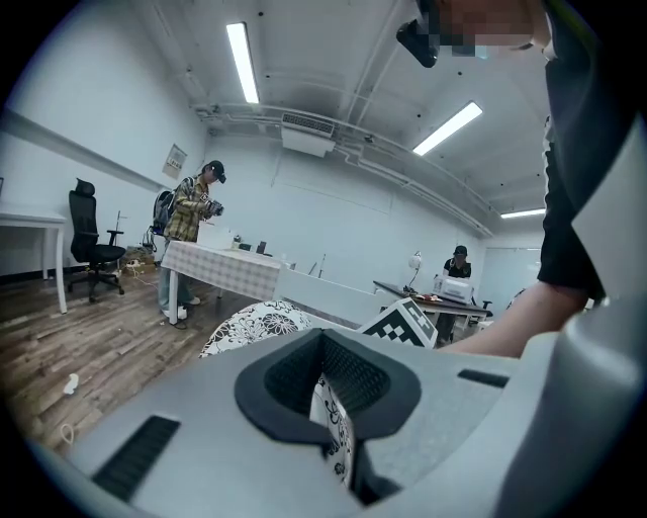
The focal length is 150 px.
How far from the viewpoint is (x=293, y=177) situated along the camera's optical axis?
9.533 feet

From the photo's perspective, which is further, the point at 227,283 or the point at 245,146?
the point at 245,146

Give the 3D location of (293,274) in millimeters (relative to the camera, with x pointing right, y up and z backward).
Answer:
(-99, -66, -520)

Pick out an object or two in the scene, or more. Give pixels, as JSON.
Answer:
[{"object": "wall poster", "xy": [175, 160]}]

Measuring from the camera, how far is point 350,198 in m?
3.081

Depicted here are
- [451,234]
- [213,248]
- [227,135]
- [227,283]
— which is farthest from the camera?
[451,234]

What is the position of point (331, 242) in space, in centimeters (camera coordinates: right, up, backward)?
(18.3, 27.2, -306.4)

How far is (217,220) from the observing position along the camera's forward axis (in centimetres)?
271.9

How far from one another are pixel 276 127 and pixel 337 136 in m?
1.324

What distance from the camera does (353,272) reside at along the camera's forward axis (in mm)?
3148

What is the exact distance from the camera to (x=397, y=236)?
325.6 centimetres

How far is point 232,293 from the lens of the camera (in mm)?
2184

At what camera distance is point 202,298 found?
168.0 cm

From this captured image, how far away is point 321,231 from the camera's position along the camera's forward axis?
3.031 meters

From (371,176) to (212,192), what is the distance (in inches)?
136.81

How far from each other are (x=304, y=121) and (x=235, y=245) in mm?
2235

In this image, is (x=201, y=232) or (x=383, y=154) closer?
(x=201, y=232)

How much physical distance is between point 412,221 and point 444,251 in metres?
1.349
